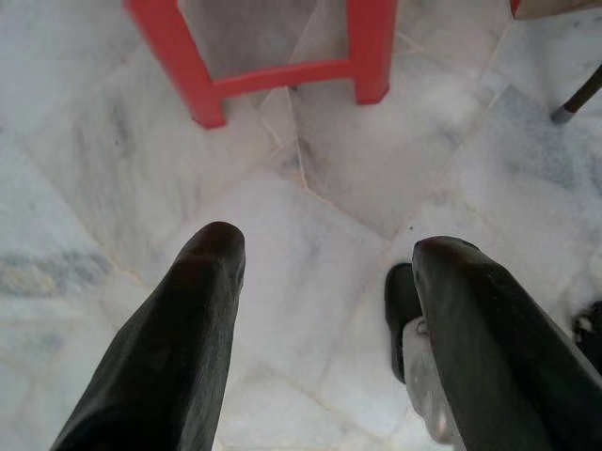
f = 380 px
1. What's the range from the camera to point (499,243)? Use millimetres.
About 624 mm from the camera.
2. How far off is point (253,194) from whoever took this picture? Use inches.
Around 25.9 in.
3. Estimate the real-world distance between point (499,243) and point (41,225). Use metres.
Approximately 0.794 m.
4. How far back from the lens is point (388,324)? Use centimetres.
Estimated at 61.9 cm.
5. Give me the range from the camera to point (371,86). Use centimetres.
It's about 59.3 cm away.
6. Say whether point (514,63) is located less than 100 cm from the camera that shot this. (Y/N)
Y.
